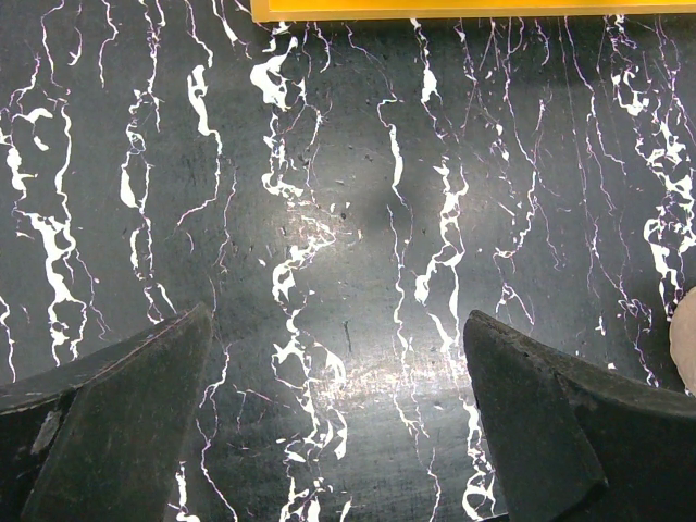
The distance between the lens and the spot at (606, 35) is 36.8cm.
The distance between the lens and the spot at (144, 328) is 29.2cm.
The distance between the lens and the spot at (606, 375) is 8.7cm.
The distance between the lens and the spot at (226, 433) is 29.8cm.
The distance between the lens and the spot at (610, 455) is 6.7cm.
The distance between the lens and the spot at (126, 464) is 9.3cm.
